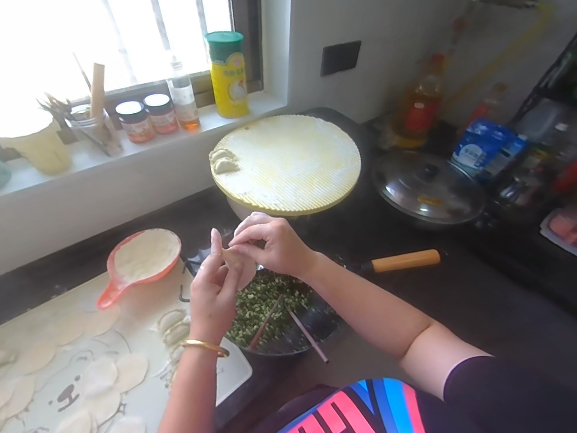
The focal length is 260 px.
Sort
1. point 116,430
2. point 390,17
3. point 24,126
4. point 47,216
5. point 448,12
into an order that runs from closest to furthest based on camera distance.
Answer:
point 116,430, point 24,126, point 47,216, point 448,12, point 390,17

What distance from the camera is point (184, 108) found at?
0.691 metres

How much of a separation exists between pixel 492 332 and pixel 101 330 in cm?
120.4

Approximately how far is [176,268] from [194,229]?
0.921 feet

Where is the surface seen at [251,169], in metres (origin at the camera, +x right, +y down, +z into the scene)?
(-0.098, -0.122, 0.667)

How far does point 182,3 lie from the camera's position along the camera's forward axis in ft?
2.460

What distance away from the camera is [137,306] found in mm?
613

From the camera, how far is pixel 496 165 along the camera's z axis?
35.60 inches

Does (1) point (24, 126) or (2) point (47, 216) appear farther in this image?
(2) point (47, 216)

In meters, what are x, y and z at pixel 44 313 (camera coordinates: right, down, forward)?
(-0.569, 0.225, 0.599)

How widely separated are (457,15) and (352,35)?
54.1 centimetres

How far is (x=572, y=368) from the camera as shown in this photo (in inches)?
29.61

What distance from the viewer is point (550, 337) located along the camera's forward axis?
772mm

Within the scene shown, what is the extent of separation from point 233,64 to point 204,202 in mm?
436

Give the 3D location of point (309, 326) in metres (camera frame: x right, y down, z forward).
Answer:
(0.048, 0.256, 0.594)

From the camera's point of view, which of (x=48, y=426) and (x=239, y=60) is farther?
(x=239, y=60)

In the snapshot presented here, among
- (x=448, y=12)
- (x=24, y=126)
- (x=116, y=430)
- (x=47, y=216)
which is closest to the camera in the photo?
(x=116, y=430)

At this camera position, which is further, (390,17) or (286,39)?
(390,17)

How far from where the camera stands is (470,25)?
0.911 metres

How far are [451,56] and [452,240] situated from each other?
0.721 metres

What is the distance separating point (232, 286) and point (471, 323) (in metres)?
1.035

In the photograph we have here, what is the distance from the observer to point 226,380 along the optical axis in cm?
52.4

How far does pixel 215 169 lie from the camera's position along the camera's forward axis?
0.643 metres
